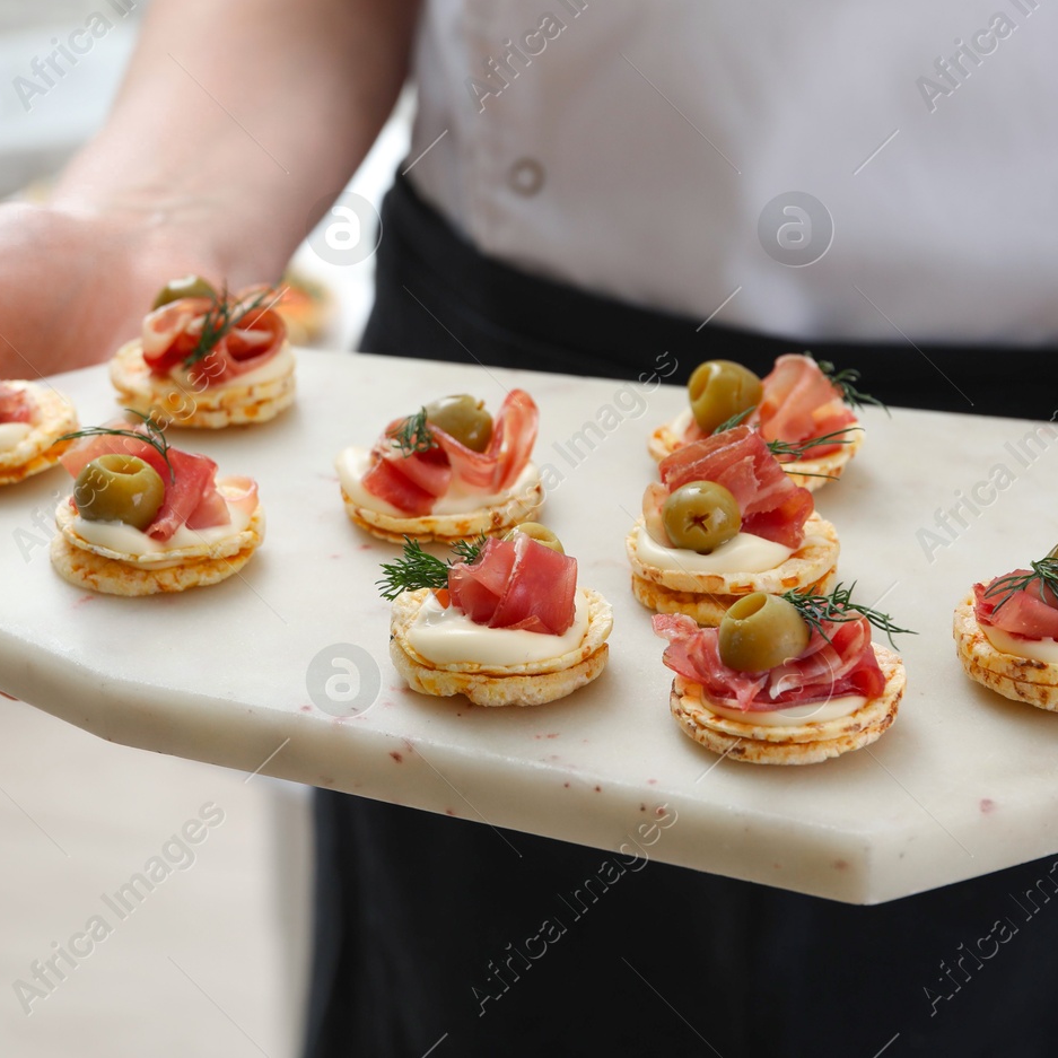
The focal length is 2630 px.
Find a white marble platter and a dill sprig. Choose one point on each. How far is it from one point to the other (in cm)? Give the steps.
White marble platter: pixel (612, 732), depth: about 62.2 cm
Dill sprig: pixel (841, 611), depth: about 64.0 cm
Difference in the image plane: about 6.3 cm
Depth difference = 64.0 - 62.2 = 1.8 cm
Total distance = sqrt(difference in the image plane^2 + depth difference^2) = sqrt(6.3^2 + 1.8^2) = 6.6 cm
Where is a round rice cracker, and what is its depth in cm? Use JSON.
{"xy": [792, 733], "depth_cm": 60.2}
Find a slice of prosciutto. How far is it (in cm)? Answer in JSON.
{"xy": [780, 683], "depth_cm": 61.1}
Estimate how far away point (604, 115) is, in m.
0.76
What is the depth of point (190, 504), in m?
0.69
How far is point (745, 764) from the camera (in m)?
0.60
